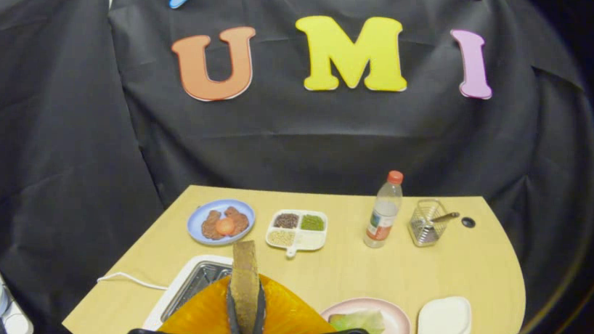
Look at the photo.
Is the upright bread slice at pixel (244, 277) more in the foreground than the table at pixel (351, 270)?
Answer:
Yep.
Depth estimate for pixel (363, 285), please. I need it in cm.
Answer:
45.1cm.
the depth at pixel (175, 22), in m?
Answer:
0.643m.
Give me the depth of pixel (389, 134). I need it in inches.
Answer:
32.2in.
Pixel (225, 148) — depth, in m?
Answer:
0.887m.
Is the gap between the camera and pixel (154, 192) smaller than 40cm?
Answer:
Nope.
